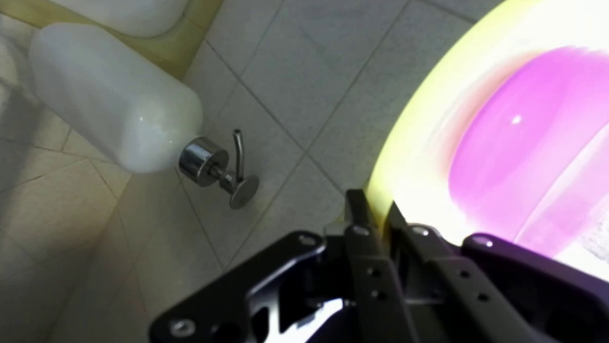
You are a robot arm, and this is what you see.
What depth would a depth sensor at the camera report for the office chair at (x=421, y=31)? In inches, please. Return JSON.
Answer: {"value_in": null}
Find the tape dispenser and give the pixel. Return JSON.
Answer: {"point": null}
